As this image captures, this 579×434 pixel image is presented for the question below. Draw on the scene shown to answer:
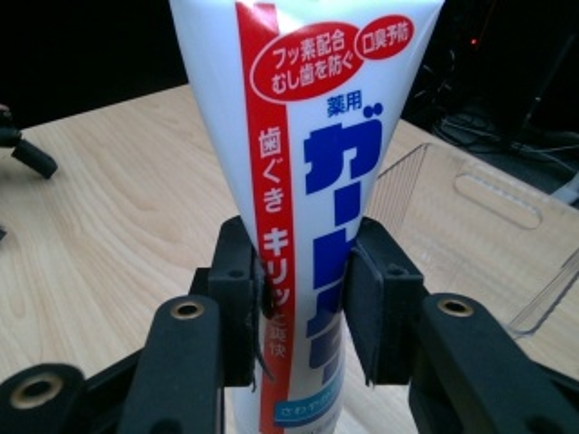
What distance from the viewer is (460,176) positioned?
10.79 inches

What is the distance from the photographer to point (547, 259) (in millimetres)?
252

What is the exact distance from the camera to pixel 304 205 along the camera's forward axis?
0.076 meters

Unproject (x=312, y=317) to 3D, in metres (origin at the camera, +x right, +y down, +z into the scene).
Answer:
(0.005, 0.023, 0.091)

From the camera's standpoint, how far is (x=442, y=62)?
1883mm

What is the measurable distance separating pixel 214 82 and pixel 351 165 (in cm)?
2.9

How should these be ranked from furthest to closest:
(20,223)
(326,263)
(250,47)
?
(20,223)
(326,263)
(250,47)

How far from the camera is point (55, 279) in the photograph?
0.300 m

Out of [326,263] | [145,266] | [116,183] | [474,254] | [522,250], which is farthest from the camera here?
[116,183]

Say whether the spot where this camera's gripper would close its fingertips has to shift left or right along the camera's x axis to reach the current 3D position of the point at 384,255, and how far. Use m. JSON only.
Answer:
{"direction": "right", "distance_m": 0.017}

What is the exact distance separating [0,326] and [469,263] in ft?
1.115

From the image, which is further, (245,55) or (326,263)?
(326,263)

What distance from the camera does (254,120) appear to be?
0.220 feet

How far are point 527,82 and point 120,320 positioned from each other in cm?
184.5

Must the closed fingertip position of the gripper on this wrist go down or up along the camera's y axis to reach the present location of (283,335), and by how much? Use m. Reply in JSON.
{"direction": "down", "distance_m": 0.021}

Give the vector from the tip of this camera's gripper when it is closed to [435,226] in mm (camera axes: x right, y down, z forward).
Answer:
(106, 1, 187)

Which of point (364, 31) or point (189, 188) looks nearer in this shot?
point (364, 31)

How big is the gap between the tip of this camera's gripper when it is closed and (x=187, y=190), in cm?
30.0

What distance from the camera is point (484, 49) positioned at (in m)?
1.774

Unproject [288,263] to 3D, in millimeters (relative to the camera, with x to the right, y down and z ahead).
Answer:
(0, 10, 82)

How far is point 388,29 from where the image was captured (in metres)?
0.065

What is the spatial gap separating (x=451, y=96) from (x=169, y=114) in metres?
1.761

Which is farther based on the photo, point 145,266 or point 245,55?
point 145,266

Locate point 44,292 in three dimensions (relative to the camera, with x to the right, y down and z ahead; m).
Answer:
(-0.188, 0.058, 0.290)

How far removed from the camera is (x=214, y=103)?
0.225ft

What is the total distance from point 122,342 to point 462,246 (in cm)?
25.1

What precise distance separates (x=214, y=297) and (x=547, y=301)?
0.664 feet
